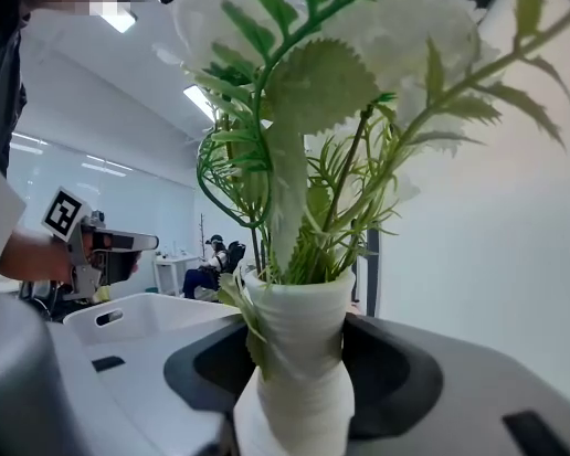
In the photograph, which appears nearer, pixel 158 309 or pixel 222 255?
pixel 158 309

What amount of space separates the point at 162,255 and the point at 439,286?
3.861m

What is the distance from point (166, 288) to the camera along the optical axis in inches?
109.66

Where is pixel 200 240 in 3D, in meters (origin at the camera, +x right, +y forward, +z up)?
(-2.057, 3.881, -0.285)

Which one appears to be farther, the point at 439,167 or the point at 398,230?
the point at 398,230

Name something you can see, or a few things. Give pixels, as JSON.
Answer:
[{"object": "stems", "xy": [335, 201]}, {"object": "vase", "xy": [293, 389]}]

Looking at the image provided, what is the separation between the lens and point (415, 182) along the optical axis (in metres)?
0.731

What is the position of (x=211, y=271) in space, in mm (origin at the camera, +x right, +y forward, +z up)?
(-1068, 2299, -614)

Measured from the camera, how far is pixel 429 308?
59.9 centimetres

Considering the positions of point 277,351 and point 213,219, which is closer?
point 277,351

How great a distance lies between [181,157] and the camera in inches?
130.41

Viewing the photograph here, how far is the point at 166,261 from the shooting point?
2672 millimetres

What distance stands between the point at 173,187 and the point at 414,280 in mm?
4178

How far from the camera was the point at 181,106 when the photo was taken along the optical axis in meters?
2.247

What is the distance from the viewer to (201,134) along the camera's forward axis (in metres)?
3.096

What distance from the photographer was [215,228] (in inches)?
150.42

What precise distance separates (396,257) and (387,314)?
510 millimetres

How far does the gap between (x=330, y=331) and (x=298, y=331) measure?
17 mm
